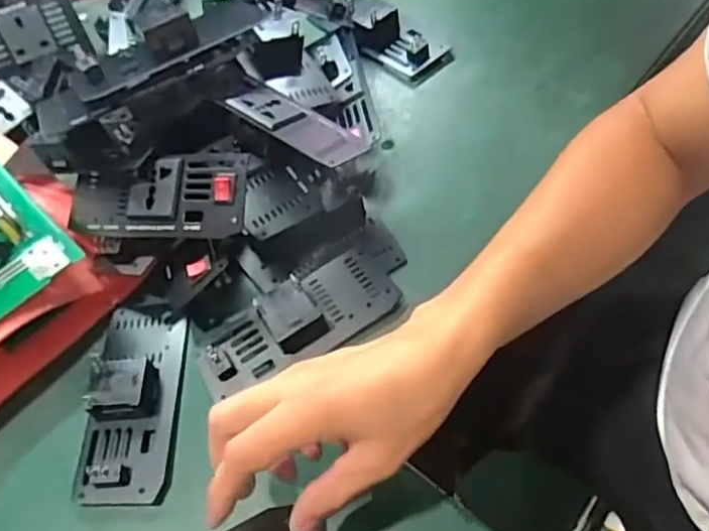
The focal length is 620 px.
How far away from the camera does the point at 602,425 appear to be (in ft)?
1.89

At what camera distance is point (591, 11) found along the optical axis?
0.58 m

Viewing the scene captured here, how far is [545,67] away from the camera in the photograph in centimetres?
54.0

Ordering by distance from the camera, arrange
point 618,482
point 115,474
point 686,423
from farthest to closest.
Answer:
point 618,482 → point 686,423 → point 115,474

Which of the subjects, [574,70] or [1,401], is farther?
[574,70]

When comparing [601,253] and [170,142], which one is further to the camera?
[170,142]

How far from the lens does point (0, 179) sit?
460 millimetres

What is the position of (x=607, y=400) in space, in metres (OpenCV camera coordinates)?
(0.239, 0.127, 0.565)

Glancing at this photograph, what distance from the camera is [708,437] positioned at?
0.41 metres

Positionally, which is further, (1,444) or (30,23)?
(30,23)

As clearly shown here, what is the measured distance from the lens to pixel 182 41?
443mm

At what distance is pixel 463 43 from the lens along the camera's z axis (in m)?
0.56

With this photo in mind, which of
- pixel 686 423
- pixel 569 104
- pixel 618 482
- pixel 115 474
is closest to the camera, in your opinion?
pixel 115 474

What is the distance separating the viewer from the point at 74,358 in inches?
17.60

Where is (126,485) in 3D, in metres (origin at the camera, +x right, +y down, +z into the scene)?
(-0.139, 0.135, 0.383)

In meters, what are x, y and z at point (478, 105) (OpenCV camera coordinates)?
(0.106, -0.136, 0.533)

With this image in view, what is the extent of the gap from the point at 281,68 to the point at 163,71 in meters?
0.09

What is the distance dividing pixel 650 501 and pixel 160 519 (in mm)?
434

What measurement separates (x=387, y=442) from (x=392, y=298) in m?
0.14

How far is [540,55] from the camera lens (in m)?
0.55

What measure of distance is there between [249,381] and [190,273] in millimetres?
82

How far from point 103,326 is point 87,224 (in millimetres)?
74

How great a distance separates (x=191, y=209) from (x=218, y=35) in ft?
0.42
